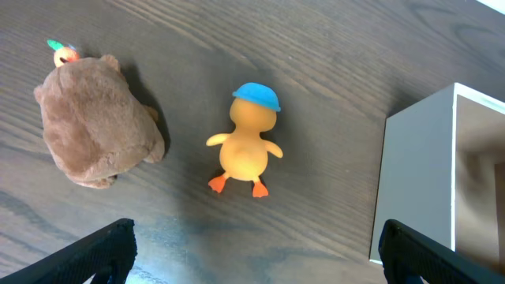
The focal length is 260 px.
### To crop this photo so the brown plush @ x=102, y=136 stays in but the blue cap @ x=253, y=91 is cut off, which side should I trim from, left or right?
Right

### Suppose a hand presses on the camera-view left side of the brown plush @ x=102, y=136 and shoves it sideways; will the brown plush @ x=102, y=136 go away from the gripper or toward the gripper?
Toward the gripper

